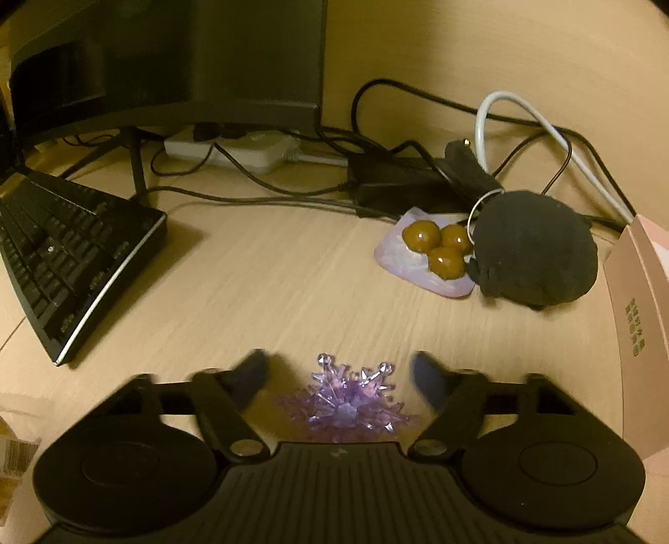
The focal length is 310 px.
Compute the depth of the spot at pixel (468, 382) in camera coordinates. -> 0.087m.
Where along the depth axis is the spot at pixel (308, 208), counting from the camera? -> 0.269m.
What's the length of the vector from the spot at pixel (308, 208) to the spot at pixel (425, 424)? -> 0.197m.
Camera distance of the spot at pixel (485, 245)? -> 0.178m.
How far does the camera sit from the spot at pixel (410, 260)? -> 0.214m.
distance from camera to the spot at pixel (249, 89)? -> 0.169m.
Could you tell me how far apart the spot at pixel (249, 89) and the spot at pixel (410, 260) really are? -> 0.158m.
